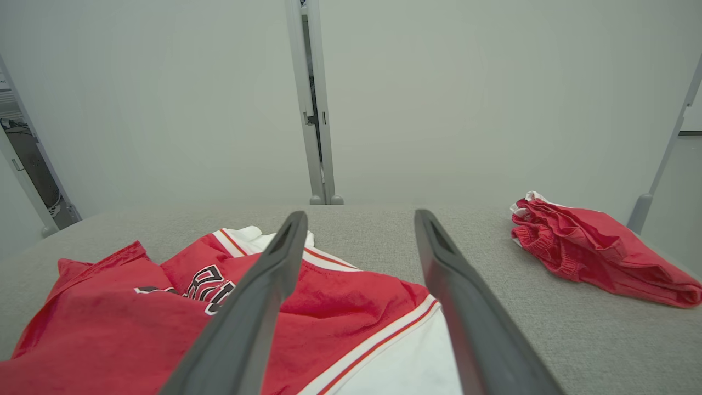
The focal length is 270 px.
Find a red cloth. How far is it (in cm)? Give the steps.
Location: (590, 251)
Edge pixels: (598, 286), (618, 222)
Size in the image = √((618 − 598)² + (286 − 222)²) = 67 px
True size ≈ 7.4 cm
Distance = focal length × true size / size in the image = 270 × 7.4 / 67 = 29.8 cm
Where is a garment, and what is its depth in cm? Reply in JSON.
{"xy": [362, 340], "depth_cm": 23.8}
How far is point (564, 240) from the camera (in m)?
0.30
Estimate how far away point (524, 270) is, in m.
0.32
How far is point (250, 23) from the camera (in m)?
0.70
